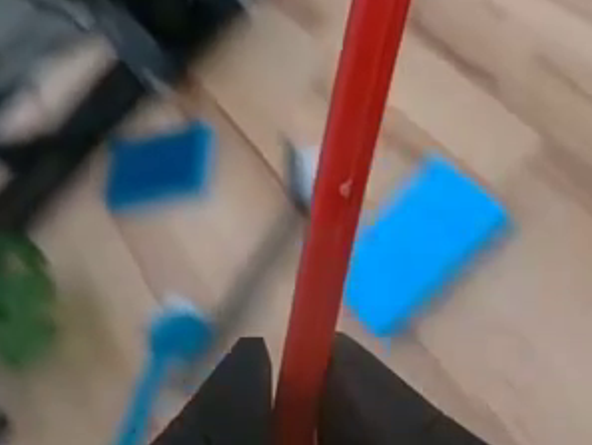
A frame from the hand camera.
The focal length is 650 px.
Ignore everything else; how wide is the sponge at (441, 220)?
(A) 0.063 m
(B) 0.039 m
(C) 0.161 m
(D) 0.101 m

(A) 0.063 m

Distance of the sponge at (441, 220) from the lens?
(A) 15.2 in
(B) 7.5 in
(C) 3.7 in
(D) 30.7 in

(A) 15.2 in

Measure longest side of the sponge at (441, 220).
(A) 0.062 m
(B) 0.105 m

(B) 0.105 m

